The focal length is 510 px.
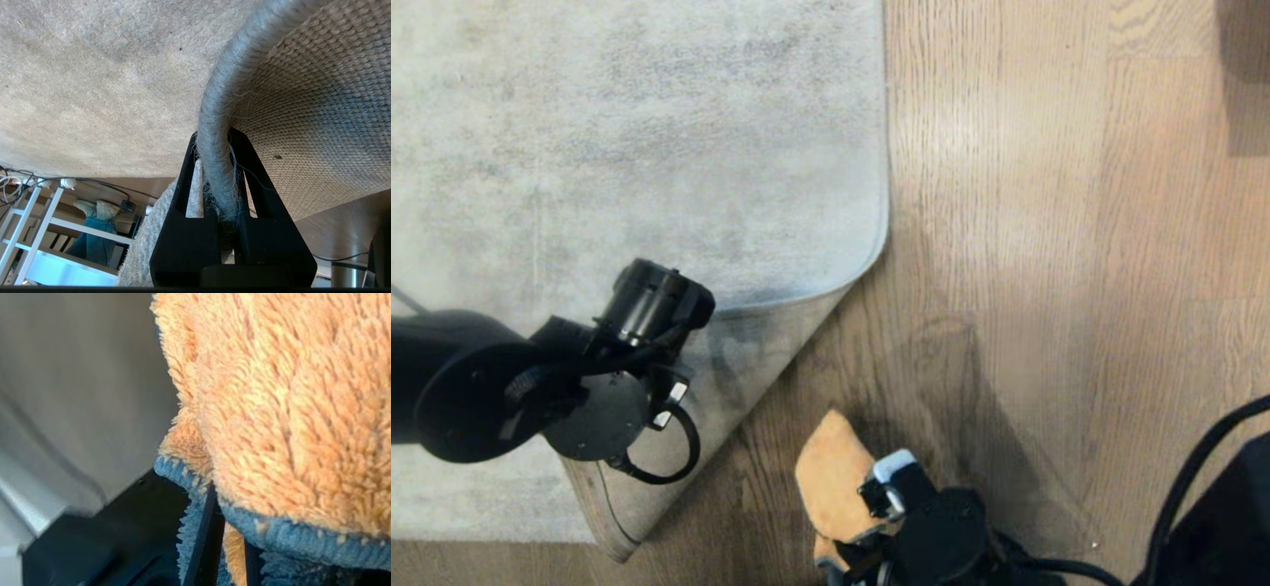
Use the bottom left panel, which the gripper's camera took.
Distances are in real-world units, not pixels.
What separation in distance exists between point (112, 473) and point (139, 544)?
2.083ft

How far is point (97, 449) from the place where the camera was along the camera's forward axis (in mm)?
872

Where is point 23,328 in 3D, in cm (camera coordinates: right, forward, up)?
(-23.2, 72.3, 15.0)

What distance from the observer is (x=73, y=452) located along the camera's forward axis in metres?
0.998

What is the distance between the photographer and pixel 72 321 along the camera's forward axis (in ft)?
1.931

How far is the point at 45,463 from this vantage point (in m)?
1.263

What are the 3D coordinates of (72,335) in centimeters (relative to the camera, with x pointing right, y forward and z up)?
(-14.0, 61.0, 11.9)

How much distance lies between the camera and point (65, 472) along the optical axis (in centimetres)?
117.5

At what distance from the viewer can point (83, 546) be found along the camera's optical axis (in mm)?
300

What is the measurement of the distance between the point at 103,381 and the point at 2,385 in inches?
18.08

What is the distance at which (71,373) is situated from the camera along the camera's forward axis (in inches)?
27.66

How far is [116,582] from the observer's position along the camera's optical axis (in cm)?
26.3

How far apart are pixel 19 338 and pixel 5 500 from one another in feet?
5.009

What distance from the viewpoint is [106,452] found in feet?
2.785

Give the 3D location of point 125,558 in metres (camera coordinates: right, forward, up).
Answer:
(-0.036, 0.272, -0.064)
